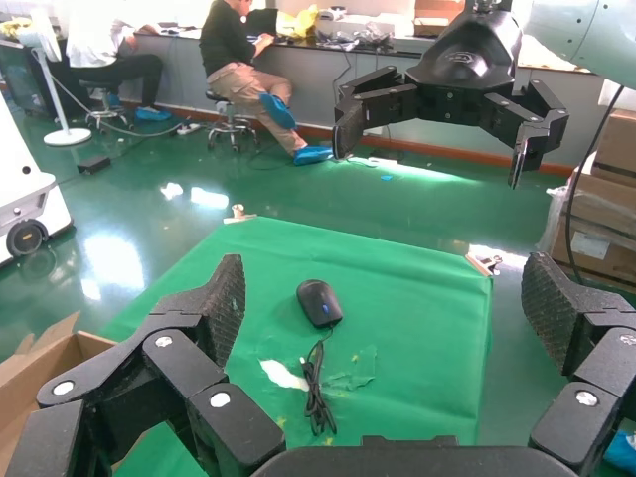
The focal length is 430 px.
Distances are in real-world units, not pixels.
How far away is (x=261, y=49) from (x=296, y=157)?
0.736 metres

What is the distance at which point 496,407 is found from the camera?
4.093 feet

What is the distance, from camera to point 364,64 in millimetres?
2701

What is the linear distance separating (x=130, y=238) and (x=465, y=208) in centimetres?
167.8

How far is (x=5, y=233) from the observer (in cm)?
187.9

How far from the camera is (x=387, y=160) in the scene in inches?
110.15

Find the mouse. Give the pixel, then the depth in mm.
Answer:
(318,303), 691 mm

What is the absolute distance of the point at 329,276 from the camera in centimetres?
79.6

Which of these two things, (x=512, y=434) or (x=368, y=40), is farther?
(x=368, y=40)

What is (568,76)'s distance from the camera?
2.192 metres

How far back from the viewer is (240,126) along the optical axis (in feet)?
9.917

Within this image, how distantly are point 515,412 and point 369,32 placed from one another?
239.5cm

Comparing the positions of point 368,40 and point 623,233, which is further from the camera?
point 368,40

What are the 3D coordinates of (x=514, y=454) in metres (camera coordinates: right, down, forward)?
(0.032, 0.036, 0.068)

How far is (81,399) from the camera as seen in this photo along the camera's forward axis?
3.71 inches

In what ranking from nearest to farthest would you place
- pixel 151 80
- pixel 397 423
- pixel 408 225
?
pixel 397 423 → pixel 408 225 → pixel 151 80

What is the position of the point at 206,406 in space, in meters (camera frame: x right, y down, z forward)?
(-0.022, 0.033, 0.086)

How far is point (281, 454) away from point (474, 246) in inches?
79.98
